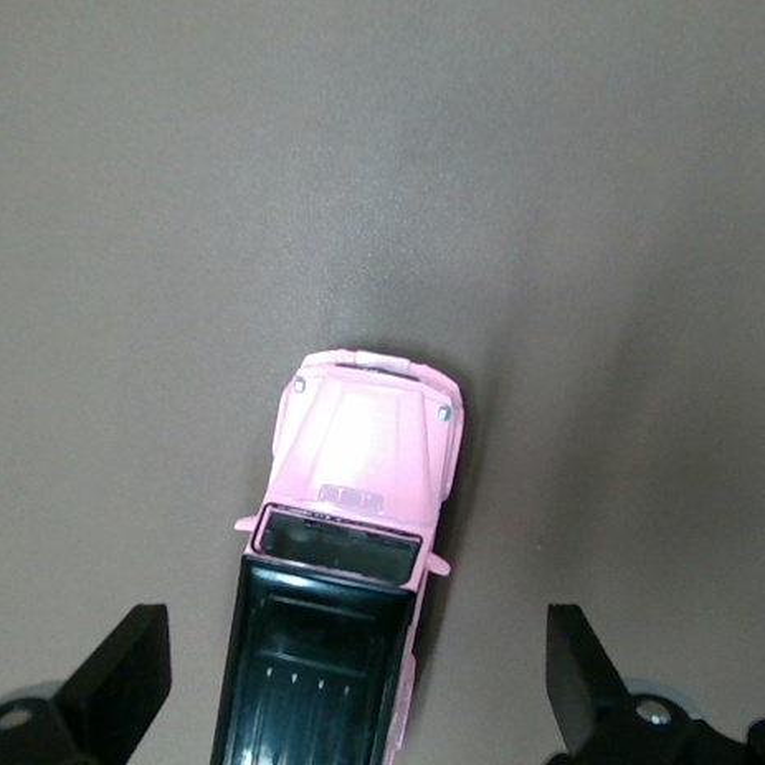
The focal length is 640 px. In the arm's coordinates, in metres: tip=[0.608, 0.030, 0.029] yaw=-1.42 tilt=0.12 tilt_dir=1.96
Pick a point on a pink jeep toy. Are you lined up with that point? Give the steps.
Pink jeep toy: pixel (337, 559)
Where the gripper would land: (359, 617)
Gap right in the image: about -0.003 m
Gap up in the image: about 0.018 m
Image right, in the arm's axes = (cos(yaw), sin(yaw)) = (cos(-1.42), sin(-1.42)) = (0.150, -0.989)
Image up, in the arm's axes = (-sin(yaw), cos(yaw)) = (0.989, 0.150)
Move = gap right * image right + gap up * image up = -0.003 * (0.150, -0.989) + 0.018 * (0.989, 0.150) = (0.017, 0.006) m
New position = tip + move = (0.608, 0.030) + (0.017, 0.006) = (0.625, 0.036) m
Distance to move = sqrt(0.017^2 + 0.006^2) = 0.018 m
Lined up (within 0.02 m)? 0.018 < 0.02, so yes
